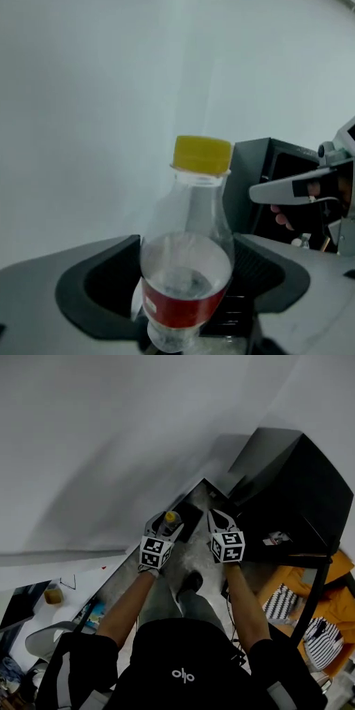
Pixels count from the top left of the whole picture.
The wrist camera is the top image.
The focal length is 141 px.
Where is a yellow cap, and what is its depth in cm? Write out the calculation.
Pixel: (201, 155)
Edge pixels: (174, 150), (230, 159)
Span in the image = sqrt((230 - 174)**2 + (159 - 150)**2) = 57 px
True span ~ 2.7 cm
Depth = focal length * true span / span in the image = 141 * 2.7 / 57 = 6.7 cm
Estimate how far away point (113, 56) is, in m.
0.197
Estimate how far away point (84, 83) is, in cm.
16.3
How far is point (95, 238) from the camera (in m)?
0.247
